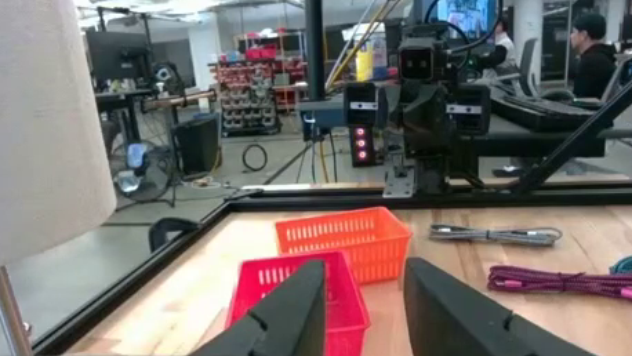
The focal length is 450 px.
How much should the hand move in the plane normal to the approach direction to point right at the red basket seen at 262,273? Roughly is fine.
7 centimeters left and 16 centimeters down.
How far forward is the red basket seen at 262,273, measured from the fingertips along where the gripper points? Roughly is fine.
28 centimeters.
